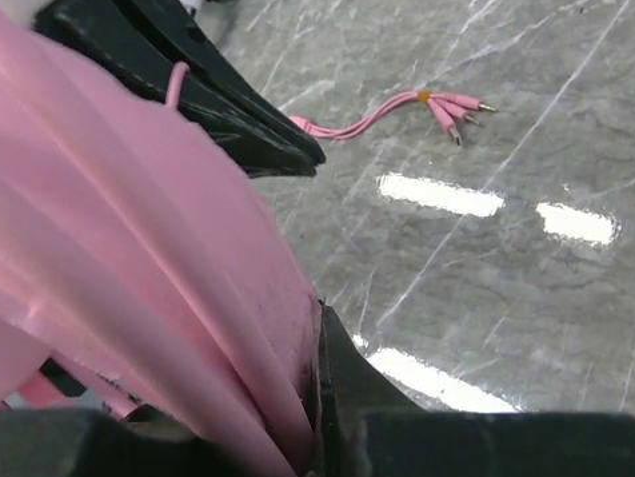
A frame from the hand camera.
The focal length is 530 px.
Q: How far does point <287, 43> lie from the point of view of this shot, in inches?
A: around 22.8 in
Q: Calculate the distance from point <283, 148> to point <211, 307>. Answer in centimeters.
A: around 16.9 cm
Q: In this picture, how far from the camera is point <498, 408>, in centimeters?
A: around 37.6 cm
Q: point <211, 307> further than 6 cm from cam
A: yes
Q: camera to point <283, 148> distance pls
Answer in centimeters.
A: around 23.6 cm
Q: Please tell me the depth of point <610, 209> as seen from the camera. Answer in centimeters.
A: around 35.3 cm
